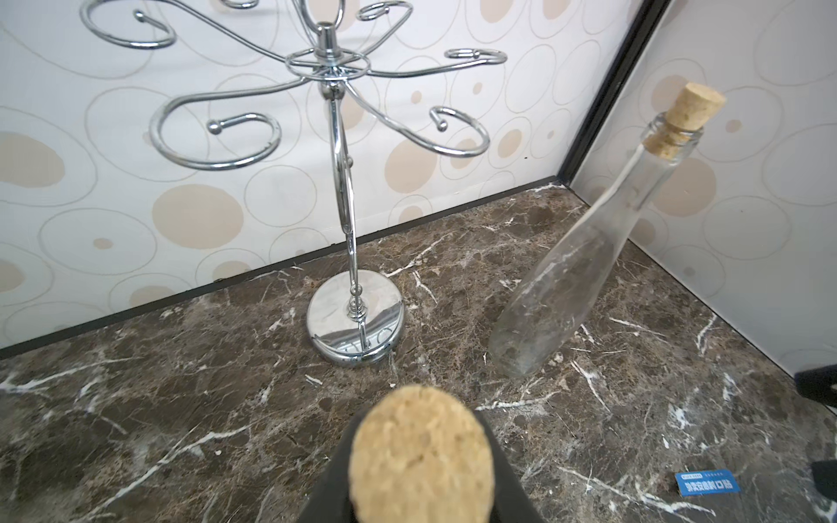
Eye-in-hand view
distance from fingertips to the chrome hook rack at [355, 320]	13 inches
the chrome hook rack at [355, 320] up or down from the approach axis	down
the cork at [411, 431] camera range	3 inches
